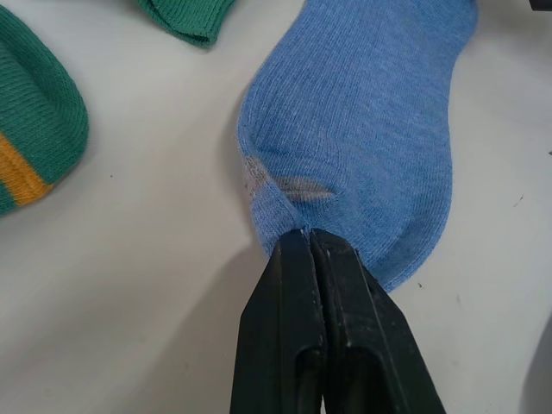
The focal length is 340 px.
Determine whether the surface at 305,85 is located at a distance greater than 20 centimeters from the camera.
Answer: no
Which sits in front relative to the camera, the surface at 426,199 or the surface at 39,164?
Answer: surface at 39,164
Find the distance between the surface at 96,284 and the camera. In centimetres, please.
Answer: 9.0
Please tell me the depth of the surface at 169,297 as seen from the camera. In centimetres, please.
Answer: 9.5
Kindly provide the distance between the surface at 39,164 and the surface at 169,297. In centimetres, please.
Answer: 4.9
